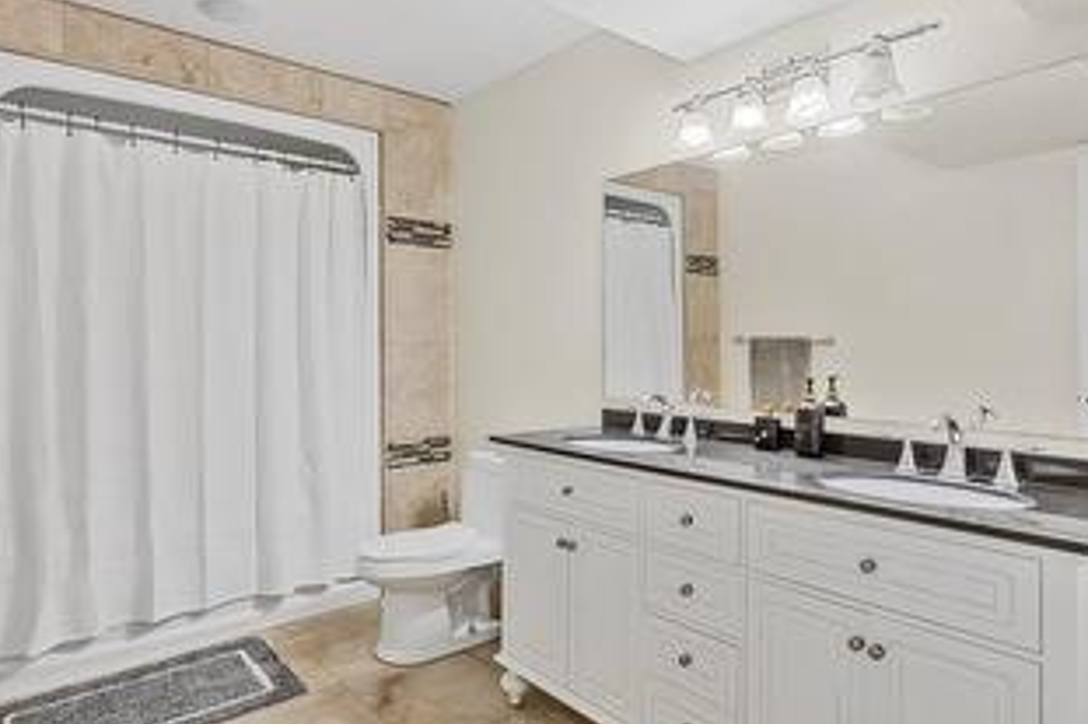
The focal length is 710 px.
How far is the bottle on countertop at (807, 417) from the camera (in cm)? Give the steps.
Opposite edges: (810, 377), (808, 458)
True size ≈ 23.5 cm
Apparent size = √((810 − 808)² + (458 − 377)²) = 81 px
Depth = focal length × true size / apparent size = 710 × 23.5 / 81 = 206.0 cm
